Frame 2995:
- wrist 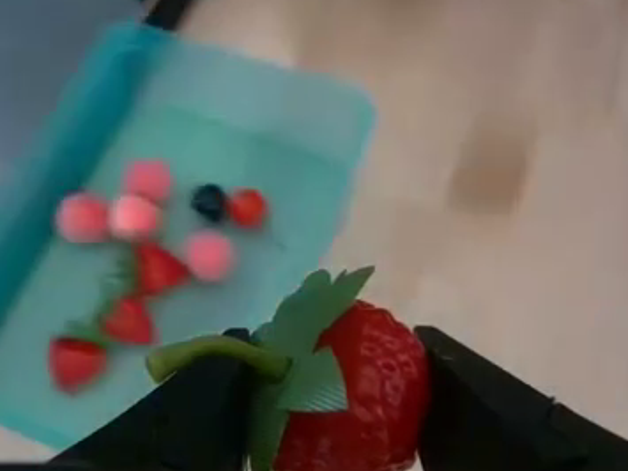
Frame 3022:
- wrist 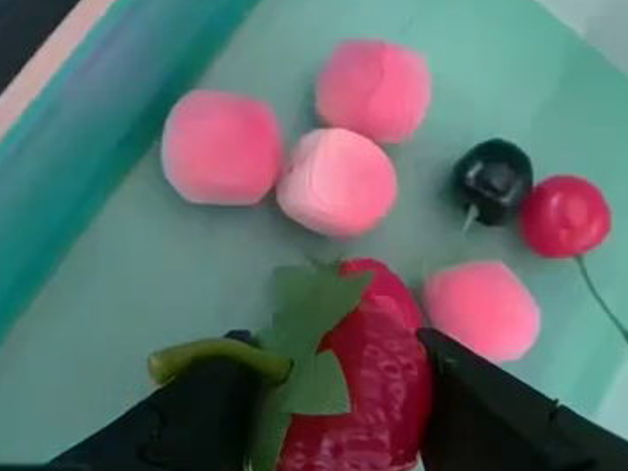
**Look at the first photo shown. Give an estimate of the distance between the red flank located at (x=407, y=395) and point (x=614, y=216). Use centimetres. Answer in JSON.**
{"answer_cm": 37.2}

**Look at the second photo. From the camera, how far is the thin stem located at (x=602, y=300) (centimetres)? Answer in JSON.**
{"answer_cm": 19.1}

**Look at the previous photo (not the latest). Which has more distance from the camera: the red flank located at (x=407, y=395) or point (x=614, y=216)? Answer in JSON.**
{"answer": "point (x=614, y=216)"}

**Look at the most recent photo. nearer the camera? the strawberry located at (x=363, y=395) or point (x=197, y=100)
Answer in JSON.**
{"answer": "strawberry located at (x=363, y=395)"}

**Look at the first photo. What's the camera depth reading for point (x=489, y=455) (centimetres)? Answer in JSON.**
{"answer_cm": 7.0}

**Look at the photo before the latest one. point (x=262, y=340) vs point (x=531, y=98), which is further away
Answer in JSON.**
{"answer": "point (x=531, y=98)"}

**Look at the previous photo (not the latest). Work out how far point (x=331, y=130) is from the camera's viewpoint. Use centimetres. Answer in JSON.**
{"answer_cm": 39.7}

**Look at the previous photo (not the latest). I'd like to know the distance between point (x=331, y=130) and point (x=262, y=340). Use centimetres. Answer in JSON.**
{"answer_cm": 31.3}

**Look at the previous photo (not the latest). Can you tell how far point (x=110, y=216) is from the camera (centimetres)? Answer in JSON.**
{"answer_cm": 35.3}

